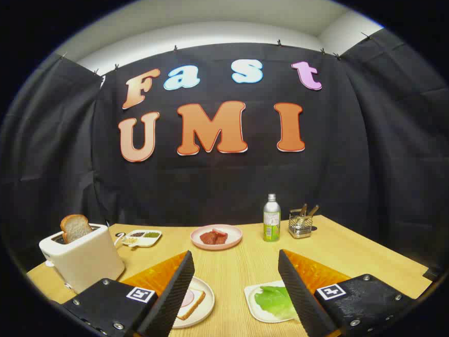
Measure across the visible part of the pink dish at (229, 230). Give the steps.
Actual span ~ 20.3 cm
Opposite edges: (190, 237), (242, 237)
Span in pixels = 242 - 190 = 52 px
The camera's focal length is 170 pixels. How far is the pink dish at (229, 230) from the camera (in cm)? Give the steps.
Depth = focal length * actual span / span in pixels = 170 * 20.3 / 52 = 66.4 cm
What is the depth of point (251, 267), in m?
0.422
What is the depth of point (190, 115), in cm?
82.0
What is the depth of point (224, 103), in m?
0.804
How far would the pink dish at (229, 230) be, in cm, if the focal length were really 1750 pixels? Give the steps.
Depth = focal length * actual span / span in pixels = 1750 * 20.3 / 52 = 683.2 cm
